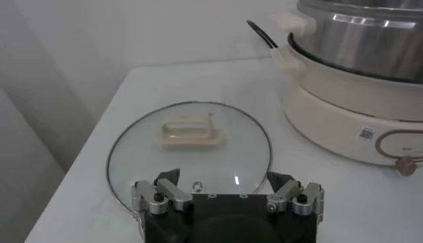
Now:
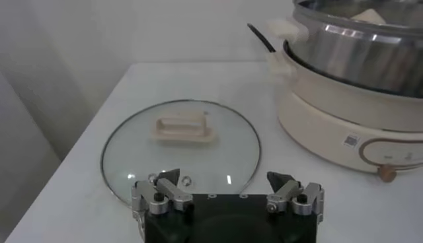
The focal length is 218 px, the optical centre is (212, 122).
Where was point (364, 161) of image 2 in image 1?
[381, 154]
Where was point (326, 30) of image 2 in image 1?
[334, 20]
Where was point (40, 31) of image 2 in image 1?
[38, 42]
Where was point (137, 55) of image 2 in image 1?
[136, 60]
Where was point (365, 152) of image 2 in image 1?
[382, 145]
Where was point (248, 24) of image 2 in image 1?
[248, 21]
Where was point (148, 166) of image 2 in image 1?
[155, 173]
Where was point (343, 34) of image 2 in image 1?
[352, 22]
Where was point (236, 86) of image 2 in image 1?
[240, 86]
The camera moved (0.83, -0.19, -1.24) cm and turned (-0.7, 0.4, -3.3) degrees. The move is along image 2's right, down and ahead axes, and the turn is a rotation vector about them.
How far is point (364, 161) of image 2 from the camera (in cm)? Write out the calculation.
In image 1: (381, 154)
Lens distortion: small
With the camera's turn undone = (381, 154) rotated by (0.7, -0.4, 3.3) degrees = (376, 161)
Shift in x = 376 - 364 = 12 px
Pixels from centre = 376 - 212 = 164 px
Depth = (focal length × move right - pixels from centre × move ahead) / shift = (218 × 0.83 - 164 × (-1.24)) / 12 = (180.94 - (-203.36)) / 12 = 384.3 / 12 = 32.0 cm
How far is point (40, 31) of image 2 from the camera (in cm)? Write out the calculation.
In image 1: (38, 42)
Lens distortion: small
With the camera's turn undone = (38, 42) rotated by (0.7, -0.4, 3.3) degrees = (40, 28)
Shift in y = 28 - 31 = -3 px, too small to triangulate
Estimated depth ≈ 61.8 cm
